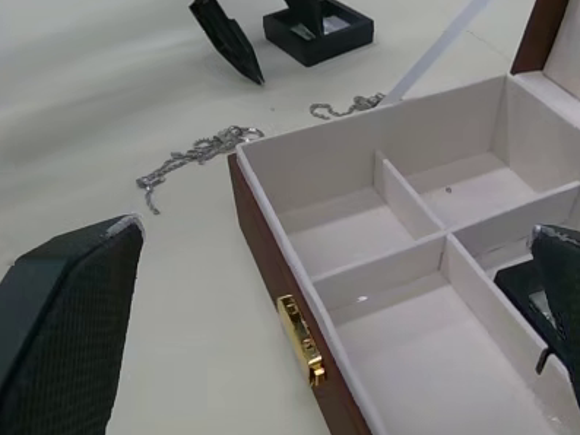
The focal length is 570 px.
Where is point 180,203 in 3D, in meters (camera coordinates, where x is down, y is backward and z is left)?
(-0.008, -0.343, 0.066)

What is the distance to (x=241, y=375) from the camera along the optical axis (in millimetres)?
255

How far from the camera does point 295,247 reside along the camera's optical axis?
11.92 inches

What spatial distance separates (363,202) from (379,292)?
0.217 ft

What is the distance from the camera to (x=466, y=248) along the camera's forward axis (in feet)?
0.909

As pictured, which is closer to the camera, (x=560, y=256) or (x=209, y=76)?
(x=560, y=256)

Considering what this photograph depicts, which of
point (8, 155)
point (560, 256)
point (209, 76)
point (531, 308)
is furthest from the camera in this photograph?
point (209, 76)

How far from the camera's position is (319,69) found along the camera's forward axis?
447 millimetres

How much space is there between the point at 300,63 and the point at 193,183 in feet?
0.519

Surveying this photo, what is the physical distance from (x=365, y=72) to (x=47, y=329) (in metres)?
0.407

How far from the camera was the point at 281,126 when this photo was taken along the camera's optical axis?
1.296ft

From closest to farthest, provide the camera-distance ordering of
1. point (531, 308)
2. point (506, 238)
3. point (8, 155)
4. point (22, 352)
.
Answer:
point (22, 352) → point (531, 308) → point (506, 238) → point (8, 155)

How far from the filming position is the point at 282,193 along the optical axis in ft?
1.013

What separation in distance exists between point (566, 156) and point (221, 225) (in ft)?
0.618

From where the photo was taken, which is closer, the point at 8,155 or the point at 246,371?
the point at 246,371

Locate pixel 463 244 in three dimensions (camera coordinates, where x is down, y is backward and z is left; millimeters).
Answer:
(13, -274, -83)

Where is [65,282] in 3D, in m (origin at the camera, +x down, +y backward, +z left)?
(0.008, -0.070, 0.027)

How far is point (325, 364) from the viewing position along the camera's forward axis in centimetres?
20.5

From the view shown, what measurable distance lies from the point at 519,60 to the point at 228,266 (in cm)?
19.9

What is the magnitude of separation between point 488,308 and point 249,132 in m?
0.208

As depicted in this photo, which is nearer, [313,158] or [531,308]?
[531,308]

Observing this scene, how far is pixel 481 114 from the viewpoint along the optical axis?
0.321 m

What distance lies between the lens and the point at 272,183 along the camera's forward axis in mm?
304
